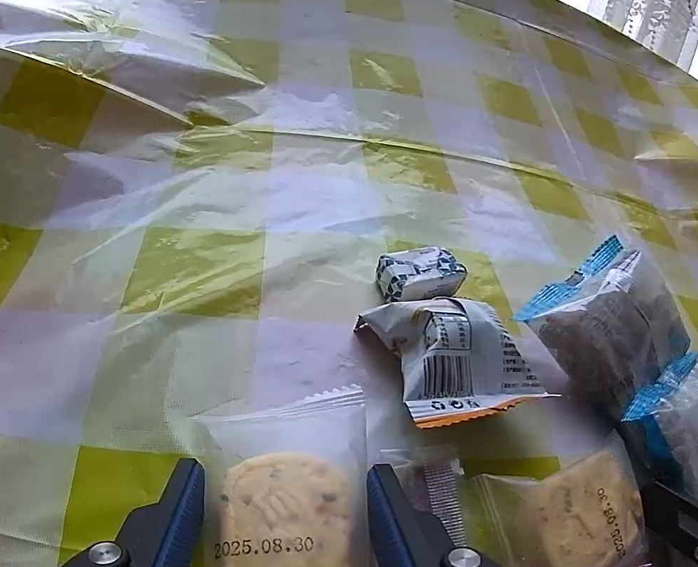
camera-to-barcode located at (453,359) distance	13.0 cm
the small candy located at (418,273) z distance from camera	17.6 cm
foreground pick, the table located at (7,266) vs pixel (457,65)	The table located at (7,266)
farther item, pixel (290,52) vs pixel (159,375)	Pixel (290,52)
line length the small candy located at (418,273) to pixel (290,52)	24.2 cm
nearest pick (pixel (551,449), pixel (191,171))	Pixel (551,449)
